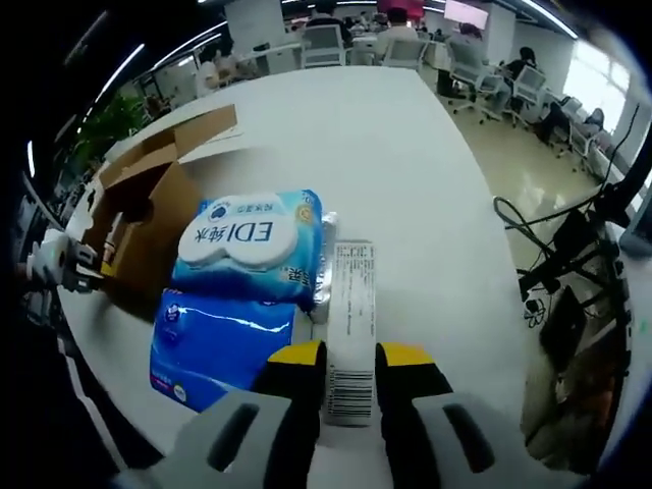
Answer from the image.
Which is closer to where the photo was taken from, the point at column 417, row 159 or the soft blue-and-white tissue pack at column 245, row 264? the soft blue-and-white tissue pack at column 245, row 264
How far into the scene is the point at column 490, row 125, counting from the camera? 180.3 cm
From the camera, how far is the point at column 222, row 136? 39.2 cm
